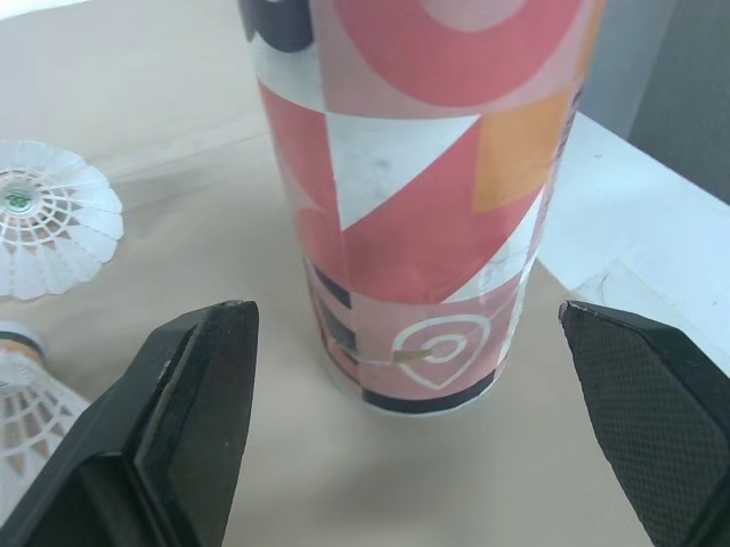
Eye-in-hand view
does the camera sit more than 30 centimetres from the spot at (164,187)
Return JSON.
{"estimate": false}

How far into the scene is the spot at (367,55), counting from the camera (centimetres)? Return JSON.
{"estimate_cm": 6.3}

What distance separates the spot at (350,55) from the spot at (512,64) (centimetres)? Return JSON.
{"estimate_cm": 2.3}

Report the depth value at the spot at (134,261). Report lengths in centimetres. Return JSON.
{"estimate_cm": 17.6}

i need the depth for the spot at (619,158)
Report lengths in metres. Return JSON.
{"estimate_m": 0.209}

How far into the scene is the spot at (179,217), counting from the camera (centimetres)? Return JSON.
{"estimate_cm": 19.1}

